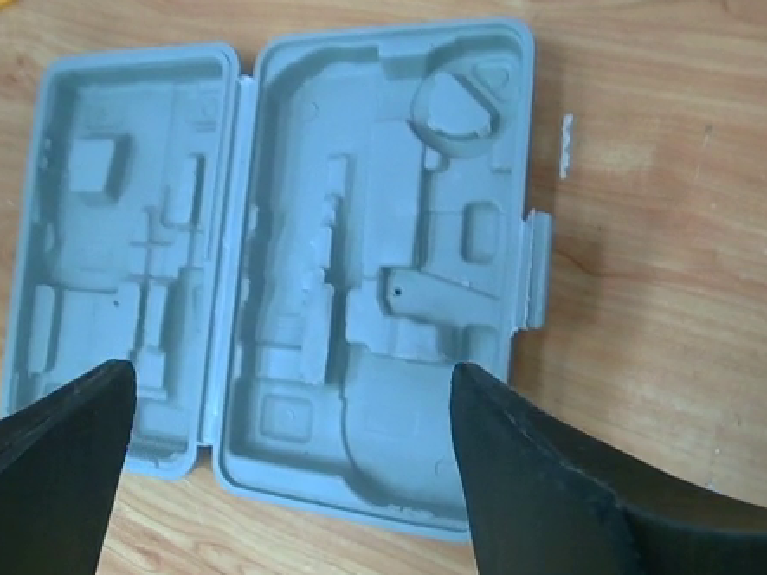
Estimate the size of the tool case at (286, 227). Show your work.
Actual span ≈ 20.1 cm
Endpoints: (254, 495), (311, 33)
Span in pixels = √((311 − 254)² + (495 − 33)²) = 466 px
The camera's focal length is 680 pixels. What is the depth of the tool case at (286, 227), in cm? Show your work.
Depth = focal length × actual span ÷ span in pixels = 680 × 20.1 ÷ 466 = 29.3 cm
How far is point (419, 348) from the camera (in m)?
0.264
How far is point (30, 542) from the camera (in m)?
0.097
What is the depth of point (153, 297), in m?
0.316
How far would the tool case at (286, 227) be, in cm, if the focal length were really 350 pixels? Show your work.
Depth = focal length × actual span ÷ span in pixels = 350 × 20.1 ÷ 466 = 15.1 cm
